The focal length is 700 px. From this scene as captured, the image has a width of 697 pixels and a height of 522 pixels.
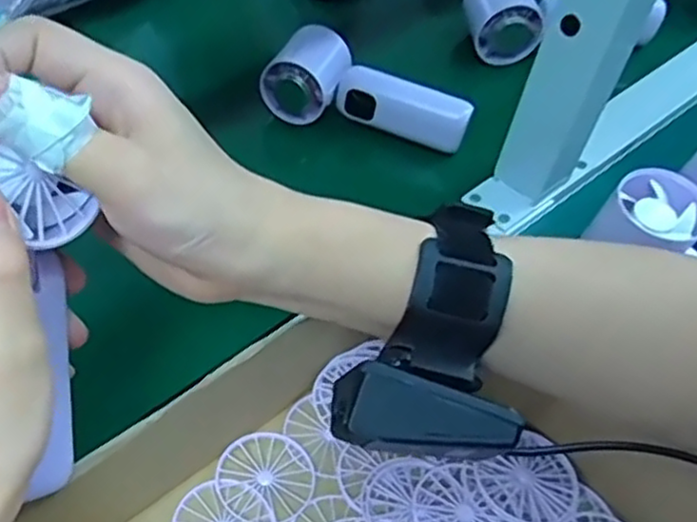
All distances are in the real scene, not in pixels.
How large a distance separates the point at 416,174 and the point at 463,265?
31.2 cm

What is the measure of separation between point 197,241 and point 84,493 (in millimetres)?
184

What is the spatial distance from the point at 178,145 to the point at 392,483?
209 mm

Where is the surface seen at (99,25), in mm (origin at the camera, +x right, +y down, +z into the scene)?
(-249, -235, 691)

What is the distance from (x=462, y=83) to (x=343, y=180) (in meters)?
0.150

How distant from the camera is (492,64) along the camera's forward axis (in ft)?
2.072

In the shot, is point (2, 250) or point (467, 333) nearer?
point (2, 250)

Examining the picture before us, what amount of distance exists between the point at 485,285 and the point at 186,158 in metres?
0.118

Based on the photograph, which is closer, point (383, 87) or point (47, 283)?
point (47, 283)

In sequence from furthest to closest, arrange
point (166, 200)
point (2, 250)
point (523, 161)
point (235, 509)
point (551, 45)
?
point (523, 161)
point (551, 45)
point (235, 509)
point (166, 200)
point (2, 250)

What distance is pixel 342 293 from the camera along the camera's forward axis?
272mm

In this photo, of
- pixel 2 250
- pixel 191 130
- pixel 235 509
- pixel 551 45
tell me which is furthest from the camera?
pixel 551 45

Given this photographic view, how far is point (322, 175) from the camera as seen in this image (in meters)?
0.592

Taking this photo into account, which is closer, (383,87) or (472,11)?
(383,87)

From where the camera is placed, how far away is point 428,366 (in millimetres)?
275

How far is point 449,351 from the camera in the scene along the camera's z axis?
0.917 feet

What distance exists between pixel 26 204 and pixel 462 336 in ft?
0.546

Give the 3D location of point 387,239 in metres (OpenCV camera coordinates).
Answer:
(0.014, -0.008, 0.270)

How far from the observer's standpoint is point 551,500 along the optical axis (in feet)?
1.177

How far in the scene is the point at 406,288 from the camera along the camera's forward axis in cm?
27.0

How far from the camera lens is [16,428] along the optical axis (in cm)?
20.9

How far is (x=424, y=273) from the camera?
26.8 cm

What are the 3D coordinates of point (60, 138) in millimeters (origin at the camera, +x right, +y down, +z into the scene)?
(-91, -39, 215)
